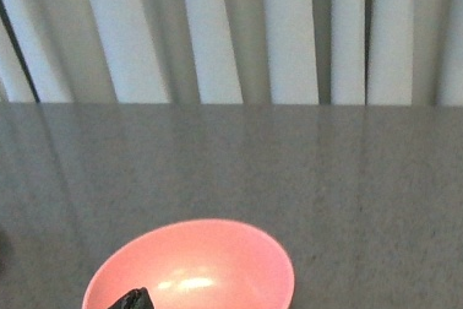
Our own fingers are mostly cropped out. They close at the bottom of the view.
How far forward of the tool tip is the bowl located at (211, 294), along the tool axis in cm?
20.6 centimetres
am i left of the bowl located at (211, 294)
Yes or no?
no
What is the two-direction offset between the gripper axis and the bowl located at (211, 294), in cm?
7.3 centimetres to the left; 18.8 centimetres down
